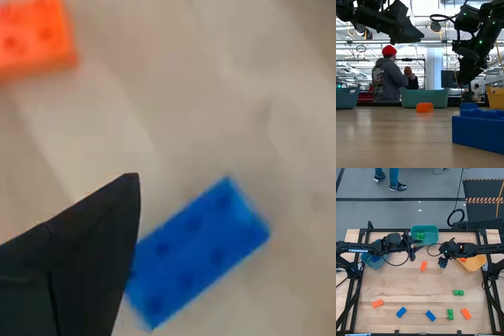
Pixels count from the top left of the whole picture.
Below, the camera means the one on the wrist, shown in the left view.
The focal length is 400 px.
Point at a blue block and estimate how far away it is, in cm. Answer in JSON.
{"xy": [193, 252], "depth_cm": 16.3}
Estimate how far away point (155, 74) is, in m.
0.197
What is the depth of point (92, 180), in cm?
18.7
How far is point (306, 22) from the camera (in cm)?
20.5
